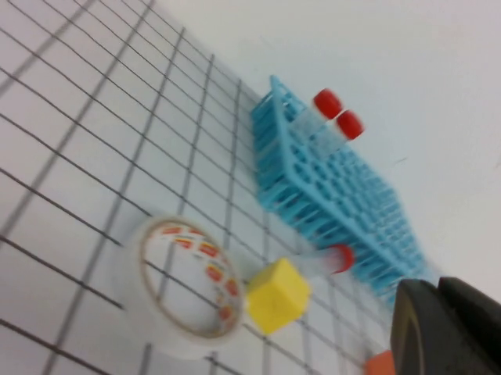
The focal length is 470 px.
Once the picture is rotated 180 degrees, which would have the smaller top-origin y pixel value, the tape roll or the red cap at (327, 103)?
The tape roll
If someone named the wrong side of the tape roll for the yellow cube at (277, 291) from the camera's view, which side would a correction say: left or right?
Right
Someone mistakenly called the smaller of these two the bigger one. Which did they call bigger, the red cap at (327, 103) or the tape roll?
The red cap
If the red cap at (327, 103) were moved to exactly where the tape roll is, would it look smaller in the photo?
No
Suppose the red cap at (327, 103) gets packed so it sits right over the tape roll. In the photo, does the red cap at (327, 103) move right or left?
Left
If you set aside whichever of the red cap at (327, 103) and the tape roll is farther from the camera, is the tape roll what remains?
Yes
